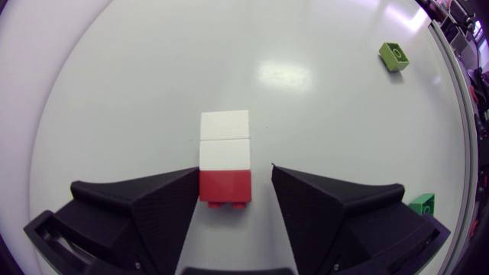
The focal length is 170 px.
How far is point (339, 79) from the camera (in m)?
0.144
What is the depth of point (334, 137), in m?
0.128
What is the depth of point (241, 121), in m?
0.127
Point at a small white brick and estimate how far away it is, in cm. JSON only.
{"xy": [225, 153], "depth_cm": 12.1}
